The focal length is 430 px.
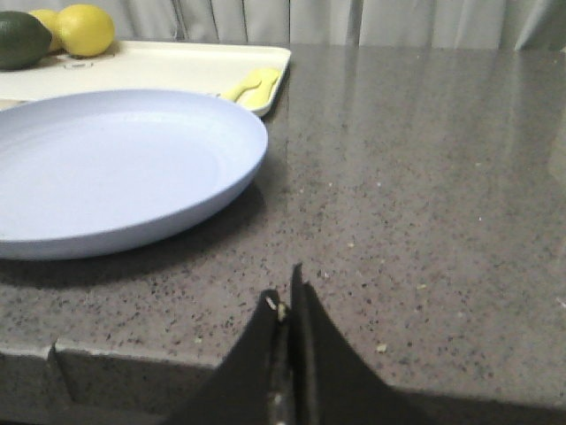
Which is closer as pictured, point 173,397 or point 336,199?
point 173,397

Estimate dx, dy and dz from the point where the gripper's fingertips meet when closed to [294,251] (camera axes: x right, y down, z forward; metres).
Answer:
(0.005, -0.004, 0.127)

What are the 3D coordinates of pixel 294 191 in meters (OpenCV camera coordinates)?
(0.010, -0.007, 0.302)

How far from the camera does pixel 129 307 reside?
207 millimetres

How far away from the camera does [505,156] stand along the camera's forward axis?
0.354 m

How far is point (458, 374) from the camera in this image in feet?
0.578

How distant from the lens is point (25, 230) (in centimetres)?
25.8

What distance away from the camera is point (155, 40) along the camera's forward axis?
734mm

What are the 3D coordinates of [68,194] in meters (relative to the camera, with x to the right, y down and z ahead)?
(-0.142, -0.005, 0.294)

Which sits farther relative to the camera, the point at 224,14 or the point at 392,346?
the point at 224,14

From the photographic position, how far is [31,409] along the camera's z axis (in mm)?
199

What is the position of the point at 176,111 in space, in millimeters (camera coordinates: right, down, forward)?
(-91, -80, 385)

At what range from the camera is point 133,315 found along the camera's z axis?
203 mm

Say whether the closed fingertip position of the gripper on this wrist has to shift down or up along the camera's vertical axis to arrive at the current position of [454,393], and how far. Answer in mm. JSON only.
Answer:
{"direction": "down", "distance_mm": 42}

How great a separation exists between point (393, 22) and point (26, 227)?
614 millimetres

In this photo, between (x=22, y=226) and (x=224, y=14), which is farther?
(x=224, y=14)

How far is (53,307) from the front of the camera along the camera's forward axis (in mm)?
207

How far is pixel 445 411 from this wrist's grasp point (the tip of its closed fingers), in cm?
9.7

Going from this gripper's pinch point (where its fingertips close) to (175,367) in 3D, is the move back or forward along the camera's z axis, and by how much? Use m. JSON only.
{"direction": "forward", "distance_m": 0.066}

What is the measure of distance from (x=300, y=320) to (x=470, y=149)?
32.0 centimetres

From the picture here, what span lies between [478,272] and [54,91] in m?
0.461

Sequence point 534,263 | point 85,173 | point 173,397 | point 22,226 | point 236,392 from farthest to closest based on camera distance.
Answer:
1. point 85,173
2. point 22,226
3. point 534,263
4. point 173,397
5. point 236,392

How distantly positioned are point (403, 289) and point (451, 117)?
269 millimetres

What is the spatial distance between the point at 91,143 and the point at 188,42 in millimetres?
431

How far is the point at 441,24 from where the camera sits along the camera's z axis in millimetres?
683

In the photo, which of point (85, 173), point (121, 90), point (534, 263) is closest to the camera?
point (534, 263)

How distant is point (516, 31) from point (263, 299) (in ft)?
2.437
